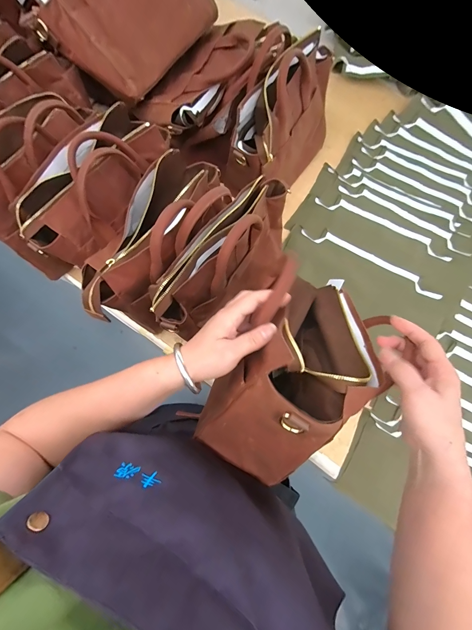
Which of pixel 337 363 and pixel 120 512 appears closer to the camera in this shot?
pixel 120 512

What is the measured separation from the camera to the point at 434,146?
0.701 metres

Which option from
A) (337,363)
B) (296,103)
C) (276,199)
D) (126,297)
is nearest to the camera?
(337,363)

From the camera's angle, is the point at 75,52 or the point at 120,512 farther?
the point at 75,52

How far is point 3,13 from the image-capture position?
0.511 metres

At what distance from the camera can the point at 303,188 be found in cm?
67.0

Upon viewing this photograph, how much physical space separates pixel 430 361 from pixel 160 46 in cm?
67.2

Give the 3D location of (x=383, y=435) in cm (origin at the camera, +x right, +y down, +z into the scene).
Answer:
(26.9, 22.1, 52.9)

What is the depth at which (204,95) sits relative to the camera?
50.6 centimetres

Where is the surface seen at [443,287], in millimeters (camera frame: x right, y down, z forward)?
(437, -57, 612)

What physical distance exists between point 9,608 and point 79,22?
0.739m

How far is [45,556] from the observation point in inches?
6.46

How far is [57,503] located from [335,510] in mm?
477

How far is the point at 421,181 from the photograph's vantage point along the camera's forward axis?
68.4 centimetres

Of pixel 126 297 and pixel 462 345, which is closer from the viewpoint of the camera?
pixel 126 297

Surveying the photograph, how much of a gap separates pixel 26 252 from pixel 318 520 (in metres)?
0.681

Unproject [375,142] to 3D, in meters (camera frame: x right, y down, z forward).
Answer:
(0.336, -0.416, 0.698)

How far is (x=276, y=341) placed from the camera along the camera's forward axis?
296 millimetres

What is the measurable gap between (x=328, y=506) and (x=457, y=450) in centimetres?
34.1

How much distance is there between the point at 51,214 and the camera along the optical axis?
0.410 metres

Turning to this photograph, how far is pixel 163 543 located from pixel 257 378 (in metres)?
0.155

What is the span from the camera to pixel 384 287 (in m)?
0.619

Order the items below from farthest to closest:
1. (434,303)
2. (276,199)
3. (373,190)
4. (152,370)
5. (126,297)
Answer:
(373,190) > (434,303) > (276,199) > (126,297) > (152,370)
